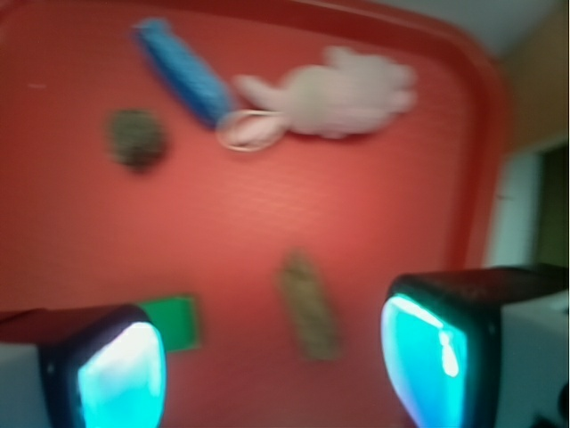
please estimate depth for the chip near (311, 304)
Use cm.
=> 17.0 cm.
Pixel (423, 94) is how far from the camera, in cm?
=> 19.2 cm.
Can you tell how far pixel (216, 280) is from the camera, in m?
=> 0.177 m.
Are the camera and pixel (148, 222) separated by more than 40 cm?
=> No.
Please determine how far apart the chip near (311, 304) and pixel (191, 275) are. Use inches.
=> 2.9 in.
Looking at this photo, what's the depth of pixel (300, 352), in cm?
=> 17.4 cm.
